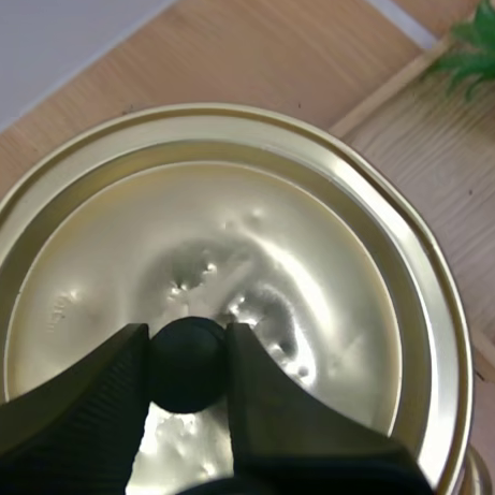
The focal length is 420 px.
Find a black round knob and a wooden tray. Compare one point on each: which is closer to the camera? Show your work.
Black round knob: pixel (188, 361), depth ≈ 11.7 cm
Wooden tray: pixel (484, 173), depth ≈ 24.3 cm
Depths: 11.7 < 24.3
Closer to the camera: black round knob
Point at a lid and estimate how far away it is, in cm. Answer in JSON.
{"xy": [227, 213], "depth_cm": 15.2}
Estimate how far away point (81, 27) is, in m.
0.292
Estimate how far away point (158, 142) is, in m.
0.150
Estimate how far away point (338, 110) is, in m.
0.267
